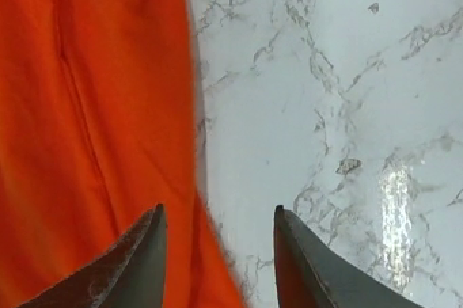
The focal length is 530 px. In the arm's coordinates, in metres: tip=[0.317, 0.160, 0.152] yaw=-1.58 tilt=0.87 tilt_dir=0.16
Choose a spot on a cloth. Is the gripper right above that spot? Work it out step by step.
Cloth: pixel (57, 50)
Spot straight below the gripper: (273, 183)
Error right in the picture: about -0.116 m
Error up in the picture: about 0.074 m
Picture right, in the arm's axes = (cos(yaw), sin(yaw)) = (cos(-1.58), sin(-1.58)) = (-0.009, -1.000)
Picture up, in the arm's axes = (-sin(yaw), cos(yaw)) = (1.000, -0.009)
Move = error right * picture right + error up * picture up = -0.116 * (-0.009, -1.000) + 0.074 * (1.000, -0.009) = (0.075, 0.115) m
Goal = tip + move = (0.317, 0.160) + (0.075, 0.115) = (0.392, 0.275) m
Distance to move = sqrt(0.075^2 + 0.115^2) = 0.137 m
Lined up (within 0.02 m)? 0.137 >= 0.02, so no
